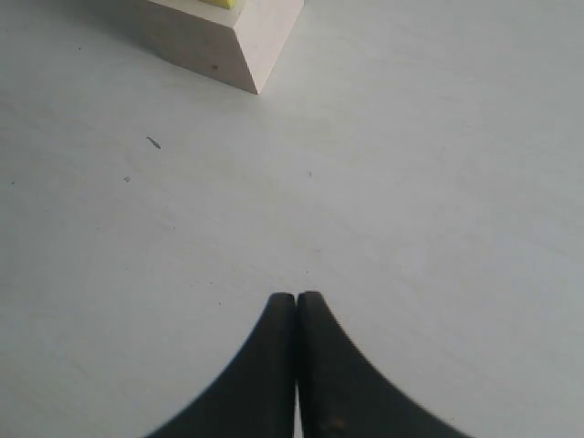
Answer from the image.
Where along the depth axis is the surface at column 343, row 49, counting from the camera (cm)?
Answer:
33.0 centimeters.
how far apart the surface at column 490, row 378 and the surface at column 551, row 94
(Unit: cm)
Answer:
18.8 centimeters.
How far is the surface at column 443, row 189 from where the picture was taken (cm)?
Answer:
29.7 centimeters.
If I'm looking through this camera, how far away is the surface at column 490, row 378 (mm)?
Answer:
267 millimeters.
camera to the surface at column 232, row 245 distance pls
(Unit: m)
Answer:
0.304 meters.
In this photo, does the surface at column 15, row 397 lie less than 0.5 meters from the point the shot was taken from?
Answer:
Yes.
